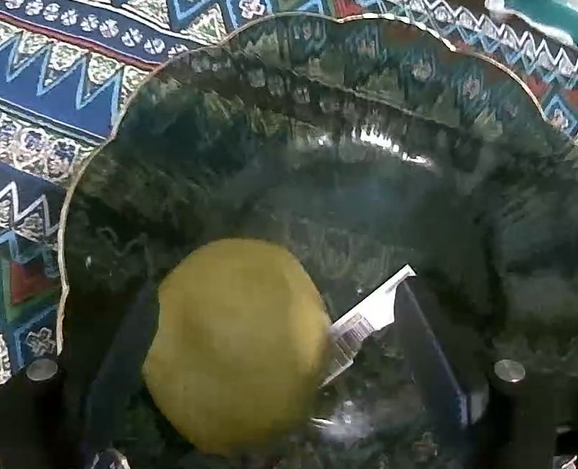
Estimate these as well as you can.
Would you say the yellow-green fruit at (x=236, y=342) is behind pixel (x=85, y=246), depth-wise, from the camera's view? (yes/no)
No.
i need the depth for pixel (x=394, y=34)
(in cm)
19.9 centimeters.
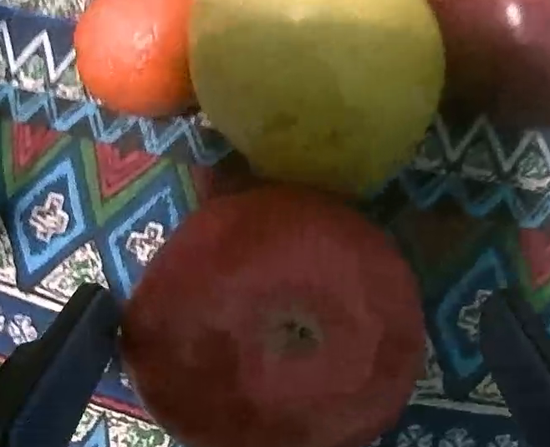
i need the depth for the yellow-green pear at (x=313, y=44)
(in cm)
9.9 centimeters.
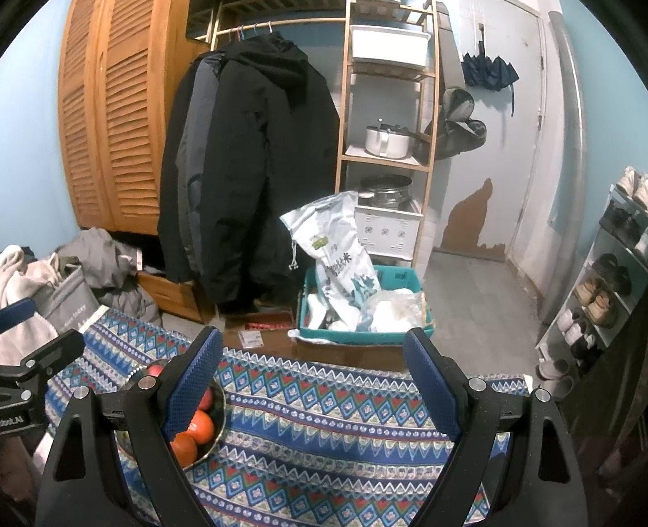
i need the depth for the bowl at (x=218, y=414)
(in cm)
35.9 centimeters.
